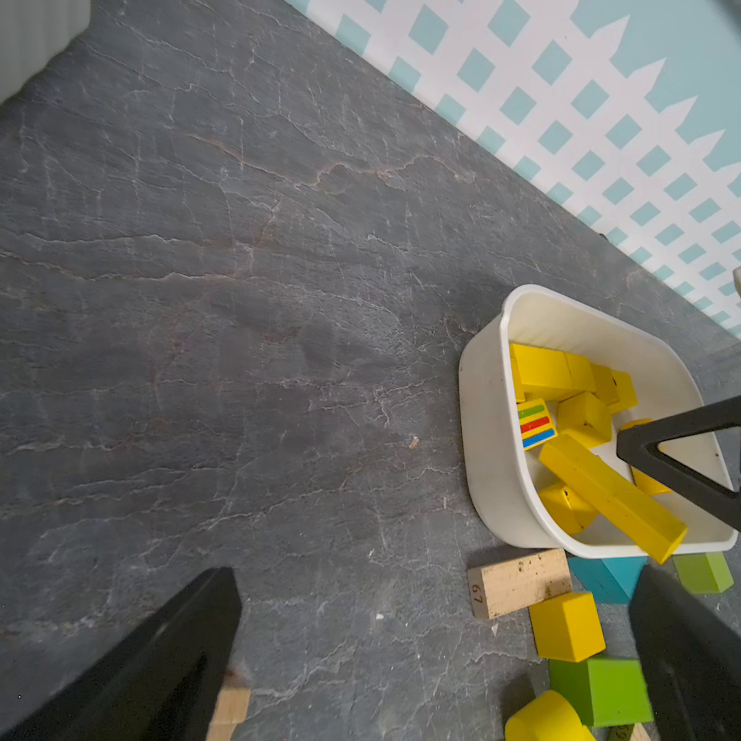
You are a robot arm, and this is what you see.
Right or left: which direction should I push the white tub located at x=546, y=320 to widen its gap from the photo's centre line?
=> Right.
If the picture were mirrored top-to-bottom, would the small yellow block located at x=570, y=513 then sit nearer the top edge than the matte green brick located at x=604, y=688?
=> No.
If the small yellow block located at x=570, y=513 were dragged vertically to the bottom of the photo, would the bottom-left quarter contain it?
=> No.
A person stands in front of the camera, facing it. Which of their hands, left or right, is farther from the matte green brick located at x=604, y=688?
=> Right.
If I crop the image to keep only what lies right of the gripper, will the small yellow block located at x=570, y=513 still be in the crop?
=> Yes.
